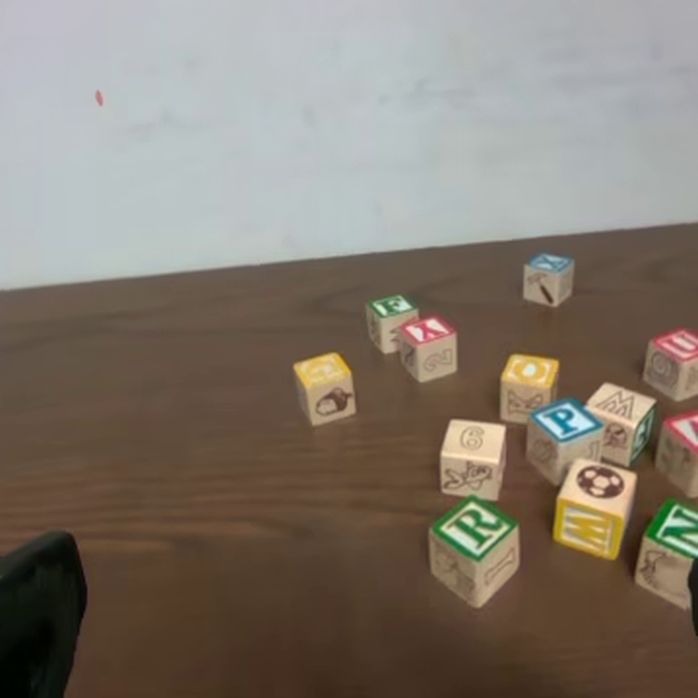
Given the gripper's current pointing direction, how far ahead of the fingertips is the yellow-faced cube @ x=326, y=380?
about 26.5 cm
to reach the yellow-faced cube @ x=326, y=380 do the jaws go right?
no
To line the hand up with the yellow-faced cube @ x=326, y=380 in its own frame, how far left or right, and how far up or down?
left by 3.3 cm, down by 11.4 cm
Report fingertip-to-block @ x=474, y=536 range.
about 18.9 cm
